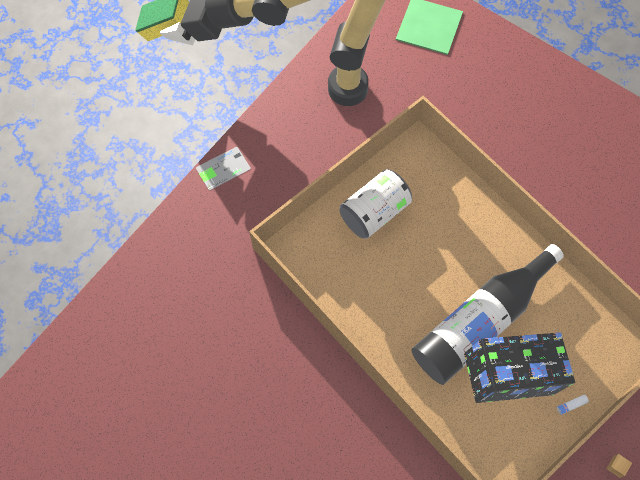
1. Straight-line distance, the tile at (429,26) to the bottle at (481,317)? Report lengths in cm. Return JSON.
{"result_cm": 62}
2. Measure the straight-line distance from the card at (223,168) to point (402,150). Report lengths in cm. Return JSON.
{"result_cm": 33}
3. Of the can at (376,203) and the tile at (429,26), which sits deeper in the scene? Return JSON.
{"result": "tile"}
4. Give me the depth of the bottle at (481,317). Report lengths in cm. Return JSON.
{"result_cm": 135}
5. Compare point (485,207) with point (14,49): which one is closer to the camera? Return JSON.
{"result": "point (485,207)"}
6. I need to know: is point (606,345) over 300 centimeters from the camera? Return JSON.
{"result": false}
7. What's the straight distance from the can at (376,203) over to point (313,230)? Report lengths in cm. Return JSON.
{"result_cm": 13}
